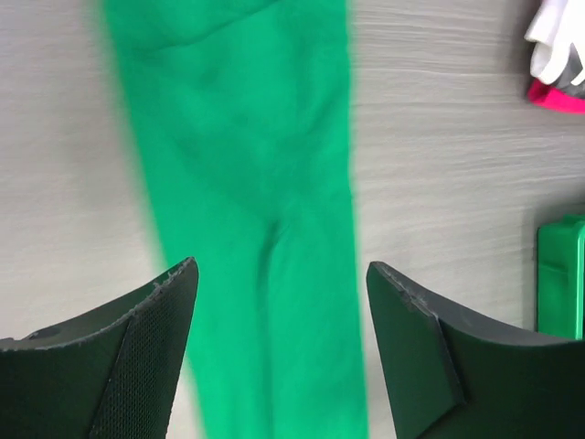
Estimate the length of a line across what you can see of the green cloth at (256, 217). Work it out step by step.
Real size ~ 19.5 cm
Endpoints: (155, 223), (352, 213)
Size in the image = sqrt((352 - 155)**2 + (223 - 213)**2) = 197 px
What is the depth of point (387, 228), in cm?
40.0
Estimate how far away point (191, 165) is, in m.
0.318
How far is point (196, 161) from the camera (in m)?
0.319
